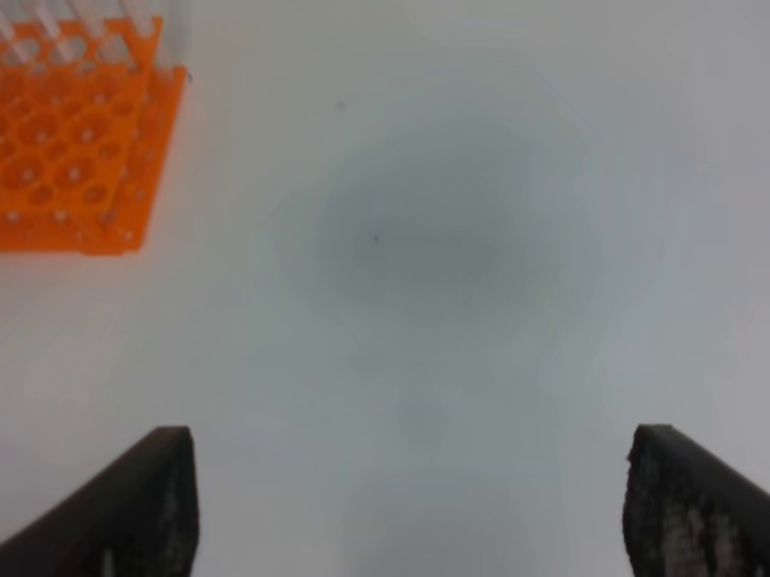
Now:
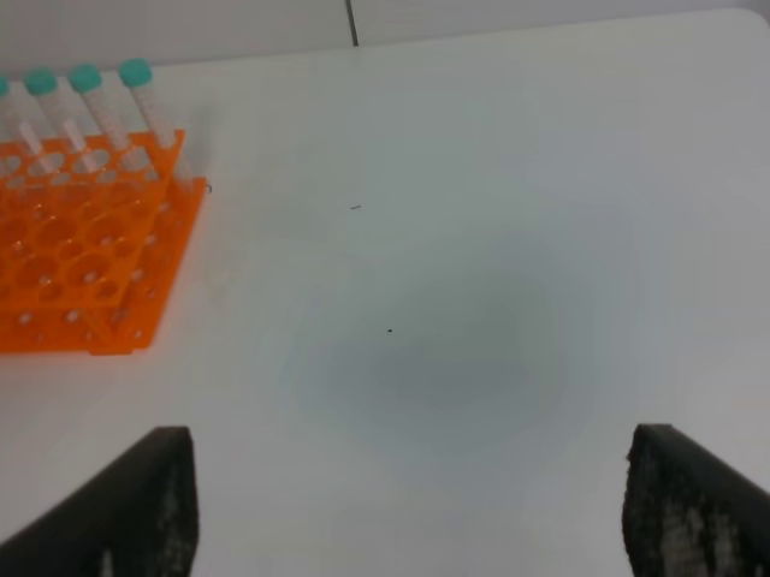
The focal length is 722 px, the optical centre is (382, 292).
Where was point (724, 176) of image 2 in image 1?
[714, 78]
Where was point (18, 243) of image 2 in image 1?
[1, 140]
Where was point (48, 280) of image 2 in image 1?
[35, 181]
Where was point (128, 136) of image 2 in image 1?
[103, 22]
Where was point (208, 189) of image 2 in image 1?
[188, 78]
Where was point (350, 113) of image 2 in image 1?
out of view
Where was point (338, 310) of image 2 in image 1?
[326, 214]
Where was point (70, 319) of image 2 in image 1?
[59, 217]
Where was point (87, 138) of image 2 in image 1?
[60, 24]
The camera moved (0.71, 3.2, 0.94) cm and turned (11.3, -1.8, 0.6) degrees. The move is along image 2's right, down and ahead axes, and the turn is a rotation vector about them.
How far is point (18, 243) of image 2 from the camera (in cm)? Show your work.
Same point in image 1: (1, 140)
Lens distortion: small
Without the rotation = (1, 140) rotated by (-11.3, 1.8, -0.6) degrees = (36, 290)
Shift in y = 290 - 243 = 47 px
Pixels from centre = 290 - 292 = -2 px
Depth = (focal length * move down - pixels from centre * move ahead) / shift = (722 * 3.2 - (-2) * 0.94) / 47 = (2310.4 - (-1.88)) / 47 = 2312.28 / 47 = 49.2 cm
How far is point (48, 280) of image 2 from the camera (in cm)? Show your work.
Same point in image 1: (35, 181)
Lens distortion: small
Without the rotation = (35, 181) rotated by (-11.3, 1.8, -0.6) degrees = (65, 328)
Shift in y = 328 - 280 = 48 px
Pixels from centre = 328 - 292 = 36 px
Depth = (focal length * move down - pixels from centre * move ahead) / shift = (722 * 3.2 - 36 * 0.94) / 48 = (2310.4 - 33.84) / 48 = 2276.56 / 48 = 47.4 cm
